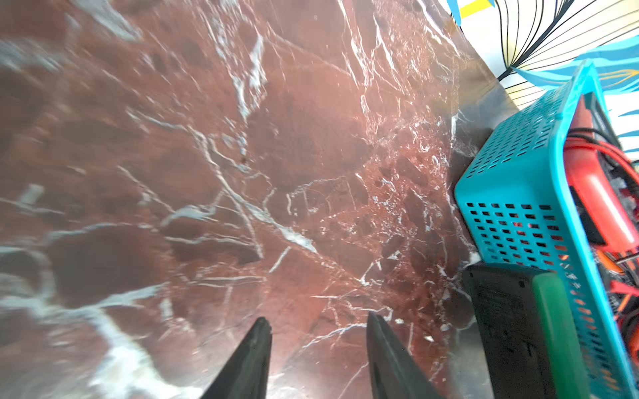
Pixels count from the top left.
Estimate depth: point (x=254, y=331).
Roughly 0.082 metres from the viewpoint.
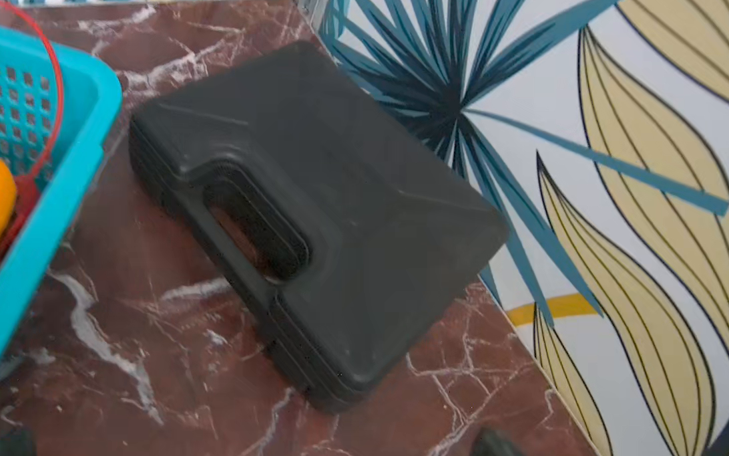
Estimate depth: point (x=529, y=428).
Roughly 0.360 metres from the viewpoint.
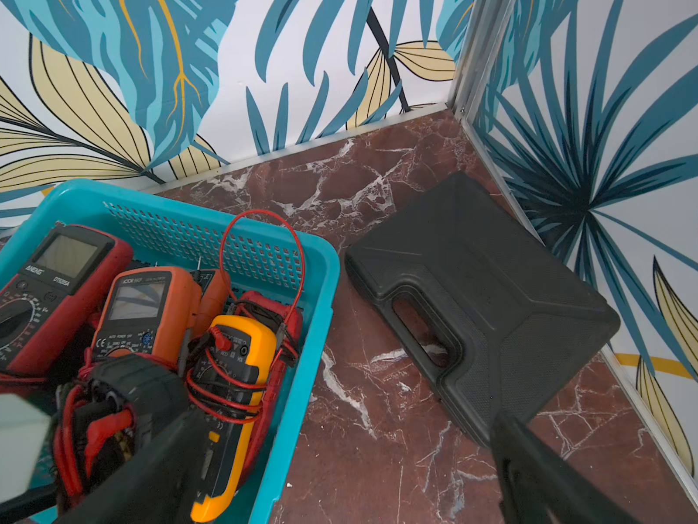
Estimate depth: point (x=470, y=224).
Roughly 0.342 metres from the viewpoint.
